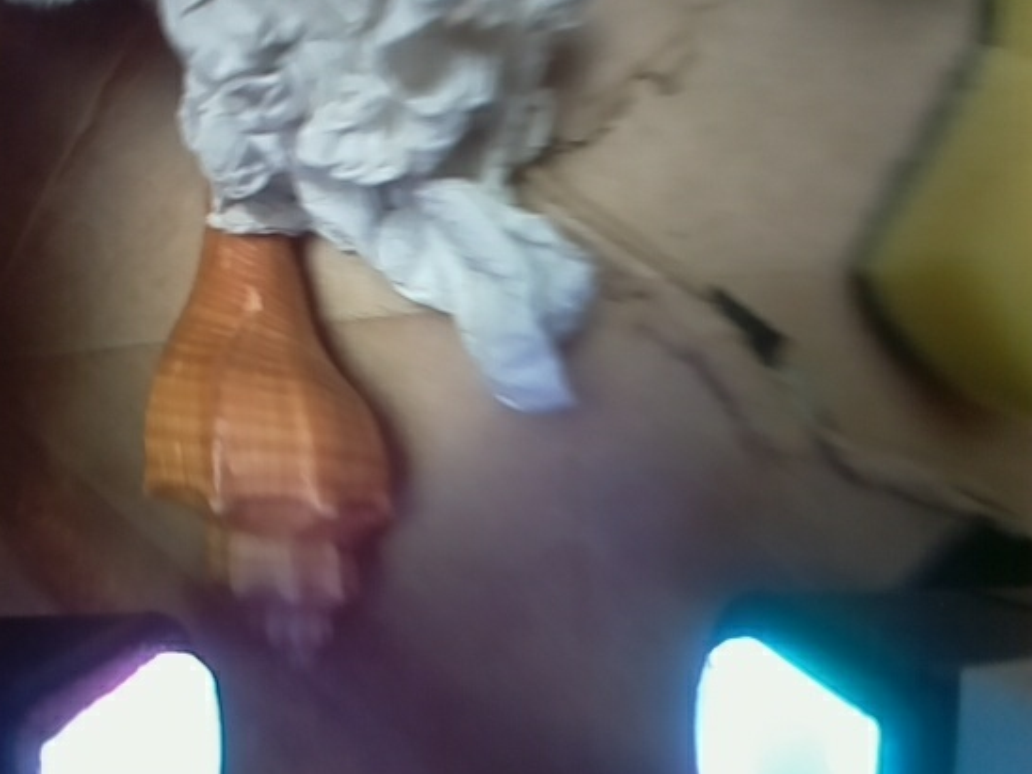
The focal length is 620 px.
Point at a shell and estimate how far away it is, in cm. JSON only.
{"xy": [257, 426], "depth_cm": 7.8}
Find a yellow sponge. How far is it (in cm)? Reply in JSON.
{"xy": [982, 223], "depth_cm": 6.0}
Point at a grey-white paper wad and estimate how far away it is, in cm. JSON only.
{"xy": [370, 112], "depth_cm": 6.5}
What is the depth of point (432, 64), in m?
0.062
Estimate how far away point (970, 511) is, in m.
0.083
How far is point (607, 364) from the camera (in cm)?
8.8
